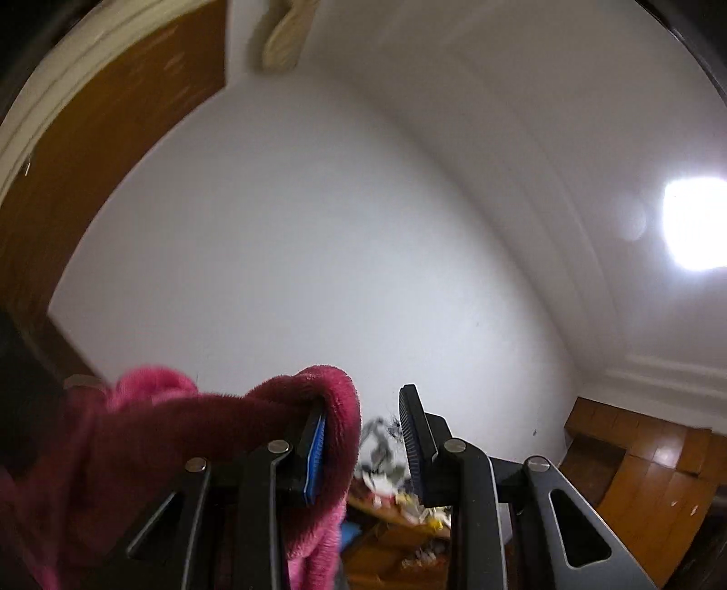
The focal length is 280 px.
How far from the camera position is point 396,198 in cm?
153.9

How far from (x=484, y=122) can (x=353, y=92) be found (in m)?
0.84

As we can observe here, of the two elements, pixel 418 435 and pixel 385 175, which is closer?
pixel 418 435

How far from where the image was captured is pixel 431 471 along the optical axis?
0.07 metres

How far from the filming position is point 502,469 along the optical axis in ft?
0.21

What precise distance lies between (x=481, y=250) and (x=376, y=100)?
1.28 metres

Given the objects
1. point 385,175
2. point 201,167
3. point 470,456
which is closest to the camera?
point 470,456

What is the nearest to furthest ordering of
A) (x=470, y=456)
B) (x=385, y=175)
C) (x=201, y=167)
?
(x=470, y=456) < (x=201, y=167) < (x=385, y=175)

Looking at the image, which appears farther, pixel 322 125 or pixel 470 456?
pixel 322 125

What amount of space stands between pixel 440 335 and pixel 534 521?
5.821 feet

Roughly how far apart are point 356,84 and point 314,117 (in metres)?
0.47

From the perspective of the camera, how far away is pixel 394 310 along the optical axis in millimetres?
1606

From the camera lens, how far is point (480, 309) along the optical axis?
1.87 metres

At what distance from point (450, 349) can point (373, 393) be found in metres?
0.60

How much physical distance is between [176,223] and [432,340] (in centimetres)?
161.3

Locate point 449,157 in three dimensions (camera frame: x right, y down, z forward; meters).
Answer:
(0.582, -1.068, 1.599)

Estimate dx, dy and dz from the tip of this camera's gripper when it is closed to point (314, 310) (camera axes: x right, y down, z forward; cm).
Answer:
(-24.7, -6.5, 129.1)

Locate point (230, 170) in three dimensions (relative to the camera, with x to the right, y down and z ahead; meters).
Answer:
(-0.668, -0.737, 1.162)

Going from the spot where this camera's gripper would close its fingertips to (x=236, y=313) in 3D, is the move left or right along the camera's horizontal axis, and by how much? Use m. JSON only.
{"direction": "left", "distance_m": 0.612}

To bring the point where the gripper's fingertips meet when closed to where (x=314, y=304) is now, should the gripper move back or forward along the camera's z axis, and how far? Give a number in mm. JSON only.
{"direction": "forward", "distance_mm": 1288}

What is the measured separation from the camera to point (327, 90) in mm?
1307

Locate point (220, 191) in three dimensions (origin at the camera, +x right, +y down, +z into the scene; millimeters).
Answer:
(-706, -618, 1157)

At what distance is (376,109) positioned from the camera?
144.6 centimetres

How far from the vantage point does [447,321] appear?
5.795 feet

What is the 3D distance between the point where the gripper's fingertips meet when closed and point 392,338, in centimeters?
150.8

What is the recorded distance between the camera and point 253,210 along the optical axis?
1.24 metres
